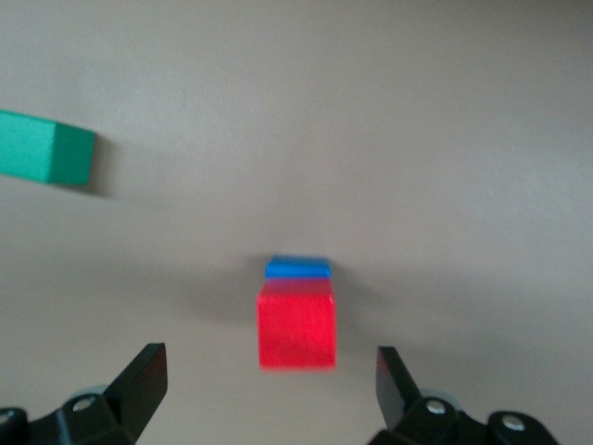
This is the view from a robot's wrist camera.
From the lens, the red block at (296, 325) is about 21.5 cm away.
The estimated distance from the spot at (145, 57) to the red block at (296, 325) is 26.2 cm.
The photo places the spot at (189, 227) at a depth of 32.1 cm.
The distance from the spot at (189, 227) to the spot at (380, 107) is 19.7 cm.
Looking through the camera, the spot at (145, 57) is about 30.9 cm away.
